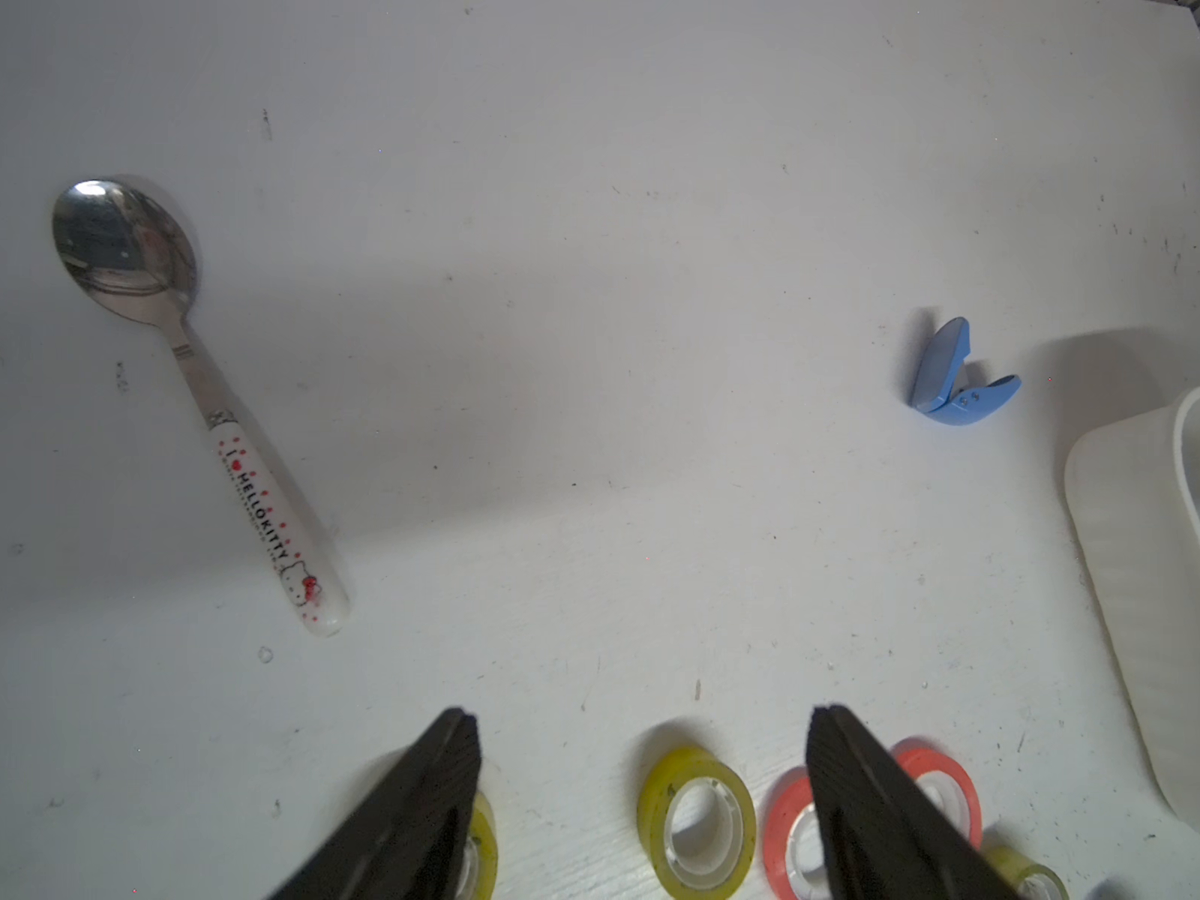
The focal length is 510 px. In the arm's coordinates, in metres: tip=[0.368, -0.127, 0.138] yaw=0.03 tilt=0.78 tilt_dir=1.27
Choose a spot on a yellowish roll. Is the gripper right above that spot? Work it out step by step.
Yellowish roll: pixel (703, 857)
Spot straight below the gripper: (555, 649)
Error right in the image ≈ 0.064 m
Error up in the image ≈ -0.077 m
Image right, in the arm's axes = (cos(yaw), sin(yaw)) = (cos(0.03), sin(0.03)) = (1.000, 0.030)
Image up, in the arm's axes = (-sin(yaw), cos(yaw)) = (-0.030, 1.000)
Move = error right × image right + error up × image up = 0.064 × (1.000, 0.030) + (-0.077) × (-0.030, 1.000) = (0.066, -0.075) m
New position = tip + move = (0.368, -0.127) + (0.066, -0.075) = (0.434, -0.202) m
Distance to move = √(0.066² + (-0.075)²) = 0.100 m
Lined up (within 0.02 m)? 0.100 ≥ 0.02, so no
